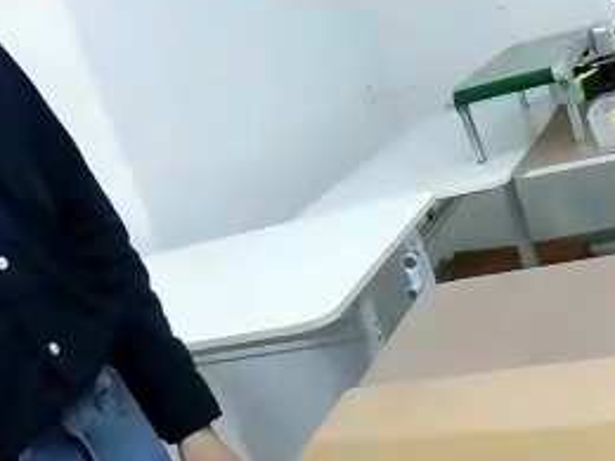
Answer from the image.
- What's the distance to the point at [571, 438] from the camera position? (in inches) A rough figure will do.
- The camera is 19 inches from the point at [571, 438].
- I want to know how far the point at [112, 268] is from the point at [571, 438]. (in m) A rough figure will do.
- Close to 0.48 metres.
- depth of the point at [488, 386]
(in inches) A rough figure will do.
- It's about 22 inches away.
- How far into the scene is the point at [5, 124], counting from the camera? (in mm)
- About 720 millimetres from the camera.
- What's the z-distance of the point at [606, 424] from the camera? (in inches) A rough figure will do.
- Approximately 19 inches.
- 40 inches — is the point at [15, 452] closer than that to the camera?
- yes
